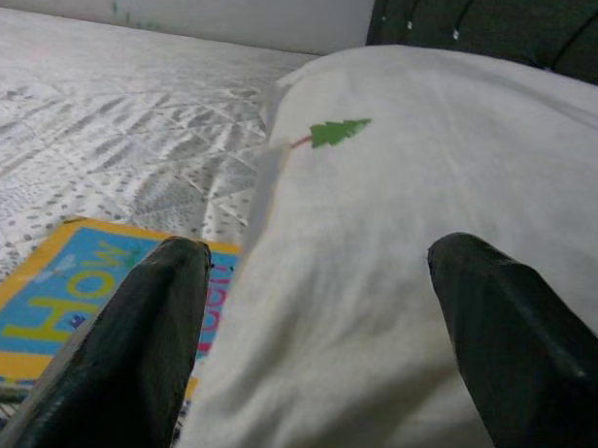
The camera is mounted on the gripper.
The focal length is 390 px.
Q1. Guess how far pixel (x=125, y=353) is from the lens. Spell it out.
A1. six centimetres

Q2. How far from the camera would you say pixel (x=156, y=59) is? Spell it out.
A2. ninety-eight centimetres

Q3. Order pixel (x=482, y=339) and pixel (x=429, y=384) by distance to the camera: which is closest?
A3. pixel (x=482, y=339)

Q4. What's the depth to pixel (x=146, y=208)? Spell it out.
A4. forty-one centimetres

Q5. Distance, pixel (x=87, y=227) to pixel (x=482, y=339)? Spell it out.
A5. thirty-seven centimetres

